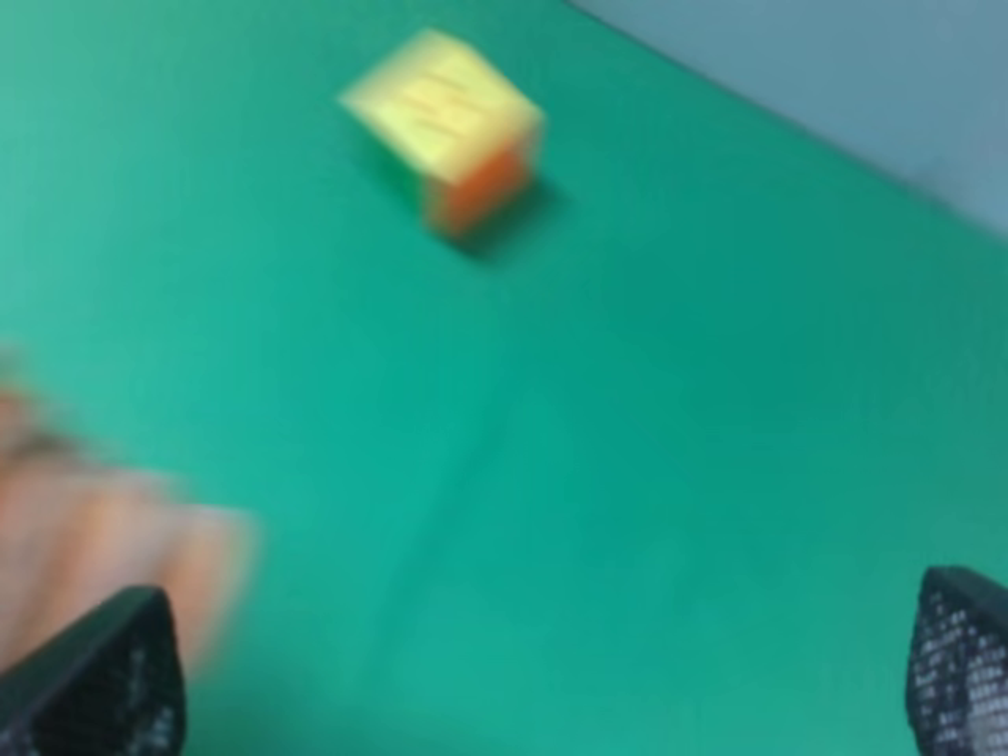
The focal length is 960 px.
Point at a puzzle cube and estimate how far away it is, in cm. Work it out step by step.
Pixel: (435, 103)
Edges: (405, 163), (510, 82)
Span in pixels = √((510 − 405)² + (163 − 82)²) = 133 px
True span ≈ 6.4 cm
Depth = focal length × true span ÷ span in pixels = 960 × 6.4 ÷ 133 = 46.2 cm
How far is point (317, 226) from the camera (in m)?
0.48
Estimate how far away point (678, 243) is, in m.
0.49
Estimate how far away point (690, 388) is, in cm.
46.3
